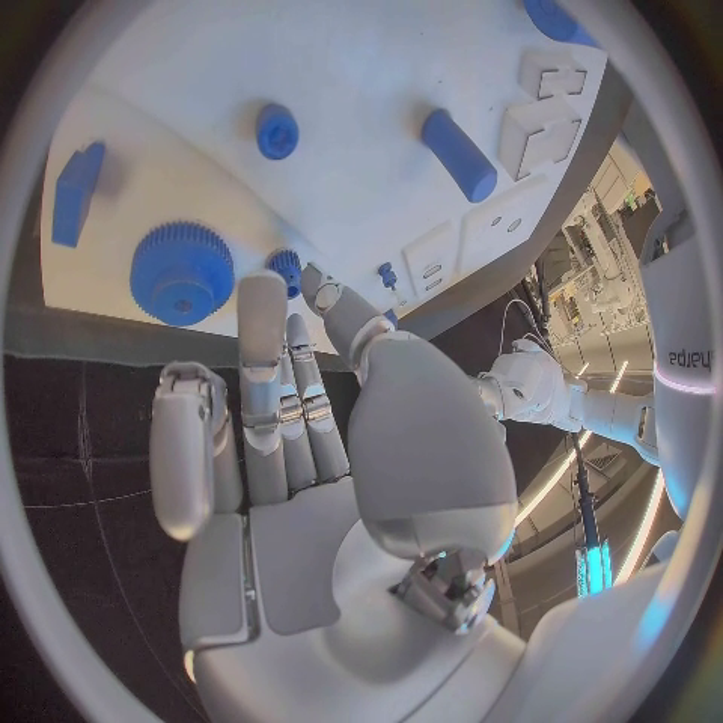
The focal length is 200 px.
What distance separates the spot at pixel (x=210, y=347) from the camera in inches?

Somewhere near 6.7 in.

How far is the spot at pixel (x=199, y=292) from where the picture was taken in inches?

Maybe 3.4 in.

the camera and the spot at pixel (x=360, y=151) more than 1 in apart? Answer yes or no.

Yes

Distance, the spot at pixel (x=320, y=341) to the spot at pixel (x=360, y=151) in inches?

About 8.6 in, straight-line.

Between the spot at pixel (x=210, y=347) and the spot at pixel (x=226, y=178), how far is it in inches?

Close to 5.7 in.

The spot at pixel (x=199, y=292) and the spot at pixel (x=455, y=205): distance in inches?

Roughly 7.4 in.

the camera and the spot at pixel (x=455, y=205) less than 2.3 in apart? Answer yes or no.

No

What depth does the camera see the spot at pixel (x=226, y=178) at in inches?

About 2.6 in.

